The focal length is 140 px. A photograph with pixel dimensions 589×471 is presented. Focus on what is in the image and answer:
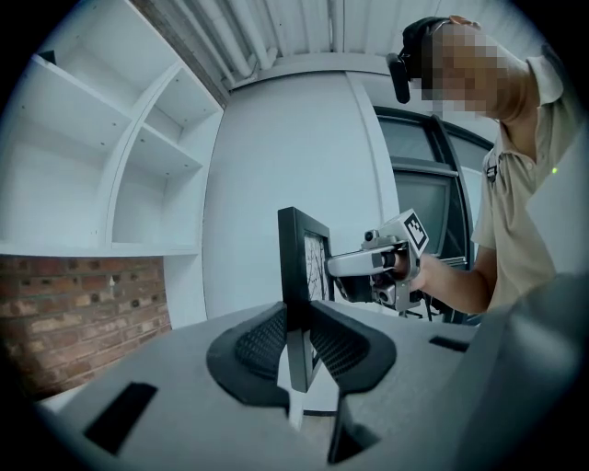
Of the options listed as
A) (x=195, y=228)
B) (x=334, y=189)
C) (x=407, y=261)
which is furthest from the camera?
(x=334, y=189)

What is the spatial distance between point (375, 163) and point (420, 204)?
0.678 meters

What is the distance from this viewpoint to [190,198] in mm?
438

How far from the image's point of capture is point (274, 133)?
0.815 meters

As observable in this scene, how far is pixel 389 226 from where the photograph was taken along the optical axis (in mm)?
209

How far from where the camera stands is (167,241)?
447 mm

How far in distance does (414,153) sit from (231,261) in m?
1.899

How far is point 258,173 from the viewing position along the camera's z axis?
800 mm

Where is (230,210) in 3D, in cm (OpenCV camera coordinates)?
(-41.1, -15.3, 80.8)

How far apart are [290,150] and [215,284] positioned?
0.966m

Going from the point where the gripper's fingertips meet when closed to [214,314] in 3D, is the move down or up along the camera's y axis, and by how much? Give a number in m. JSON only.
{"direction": "down", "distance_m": 0.473}

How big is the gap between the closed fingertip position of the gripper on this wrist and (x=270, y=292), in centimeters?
68.4

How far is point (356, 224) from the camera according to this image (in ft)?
2.245

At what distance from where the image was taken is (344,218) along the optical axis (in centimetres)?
69.7

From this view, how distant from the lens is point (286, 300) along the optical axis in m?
0.107

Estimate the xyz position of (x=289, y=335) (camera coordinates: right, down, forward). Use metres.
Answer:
(-0.006, 0.087, 0.104)

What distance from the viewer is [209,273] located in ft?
2.616

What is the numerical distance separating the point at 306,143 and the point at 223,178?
594mm

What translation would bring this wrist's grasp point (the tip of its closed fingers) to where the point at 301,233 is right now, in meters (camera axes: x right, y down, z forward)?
(-0.004, -0.055, 0.010)

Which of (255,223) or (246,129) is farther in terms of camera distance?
(246,129)

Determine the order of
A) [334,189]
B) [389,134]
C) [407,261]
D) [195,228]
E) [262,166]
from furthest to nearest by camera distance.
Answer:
[389,134] > [262,166] > [334,189] > [195,228] > [407,261]

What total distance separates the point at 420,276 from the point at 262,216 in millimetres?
727

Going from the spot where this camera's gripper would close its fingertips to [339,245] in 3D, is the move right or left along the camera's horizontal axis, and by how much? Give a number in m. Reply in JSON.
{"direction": "right", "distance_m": 0.208}

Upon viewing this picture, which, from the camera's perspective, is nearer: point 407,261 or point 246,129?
point 407,261

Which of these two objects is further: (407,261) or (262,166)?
(262,166)

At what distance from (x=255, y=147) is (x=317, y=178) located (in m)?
0.488

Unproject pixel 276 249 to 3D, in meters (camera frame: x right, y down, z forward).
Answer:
(-0.109, 0.081, 0.737)
